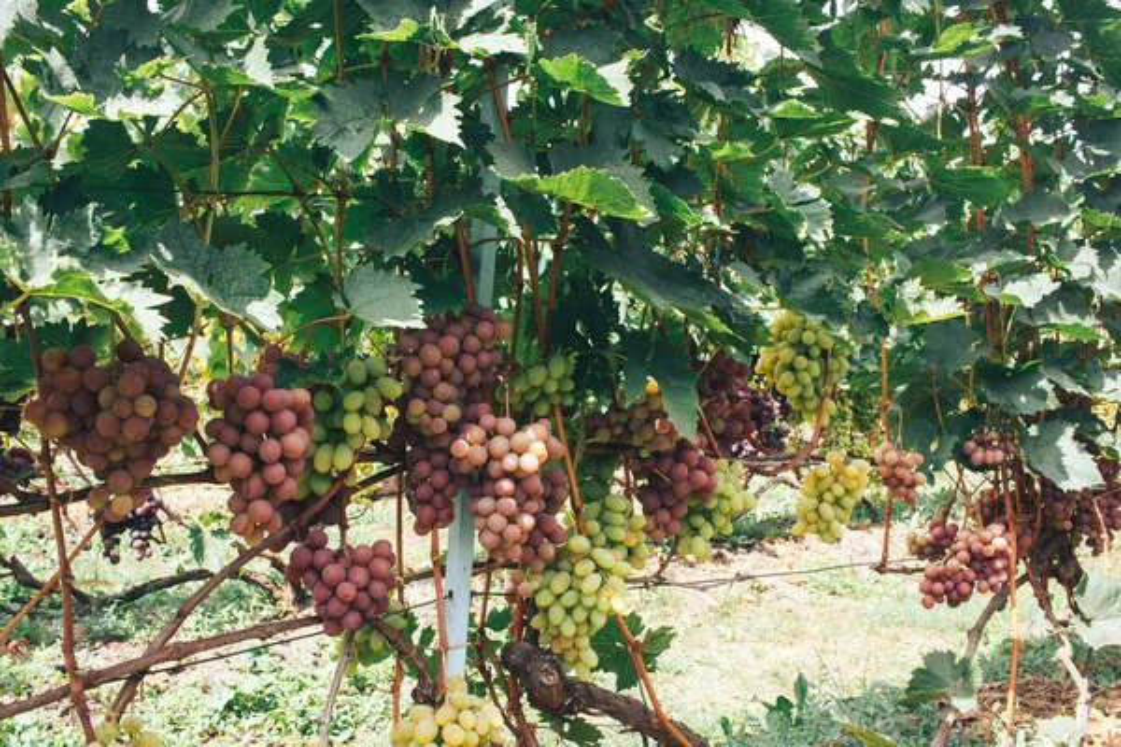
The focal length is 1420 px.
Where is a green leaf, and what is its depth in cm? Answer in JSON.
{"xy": [589, 191], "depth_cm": 137.2}
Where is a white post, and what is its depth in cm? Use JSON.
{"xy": [462, 516], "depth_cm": 161.4}
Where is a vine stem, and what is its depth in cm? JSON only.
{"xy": [60, 544], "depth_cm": 139.6}
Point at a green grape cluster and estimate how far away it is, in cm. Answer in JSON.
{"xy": [348, 421], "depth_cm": 143.2}
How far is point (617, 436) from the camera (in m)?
1.769
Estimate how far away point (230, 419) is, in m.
1.370
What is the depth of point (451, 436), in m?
1.512
